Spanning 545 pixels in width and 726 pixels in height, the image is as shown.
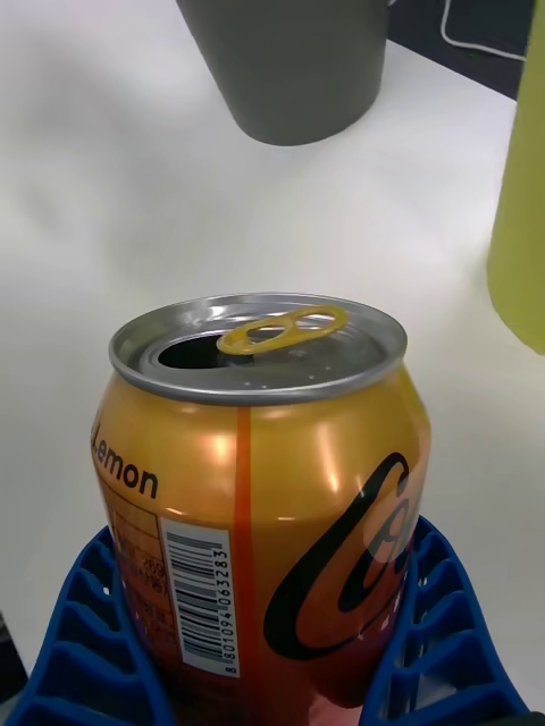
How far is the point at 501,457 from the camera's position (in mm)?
295

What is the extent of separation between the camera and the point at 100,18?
61.1 cm

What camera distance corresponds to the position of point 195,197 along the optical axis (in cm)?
45.1

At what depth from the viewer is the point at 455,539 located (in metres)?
0.285

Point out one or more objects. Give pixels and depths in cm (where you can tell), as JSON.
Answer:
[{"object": "can", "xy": [261, 498]}, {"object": "gray bin", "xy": [290, 62], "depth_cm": 35.3}]

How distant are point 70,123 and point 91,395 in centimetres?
37.5

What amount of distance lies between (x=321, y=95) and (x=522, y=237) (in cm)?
24.1

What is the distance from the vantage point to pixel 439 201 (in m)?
0.377

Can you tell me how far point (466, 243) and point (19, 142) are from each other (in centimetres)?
54.2

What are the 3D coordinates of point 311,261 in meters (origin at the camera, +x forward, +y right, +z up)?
(0.390, 0.038, 0.092)

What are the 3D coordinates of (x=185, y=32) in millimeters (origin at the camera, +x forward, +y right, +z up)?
(552, -103, 419)

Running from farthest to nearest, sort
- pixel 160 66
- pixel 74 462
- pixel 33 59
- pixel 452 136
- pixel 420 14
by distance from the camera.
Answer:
pixel 33 59 > pixel 160 66 > pixel 420 14 > pixel 452 136 > pixel 74 462

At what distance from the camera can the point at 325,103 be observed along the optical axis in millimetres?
396

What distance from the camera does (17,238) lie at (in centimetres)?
48.6

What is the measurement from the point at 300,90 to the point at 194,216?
148 mm

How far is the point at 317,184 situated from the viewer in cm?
41.8

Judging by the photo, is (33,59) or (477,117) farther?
(33,59)

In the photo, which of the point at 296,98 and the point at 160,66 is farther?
the point at 160,66
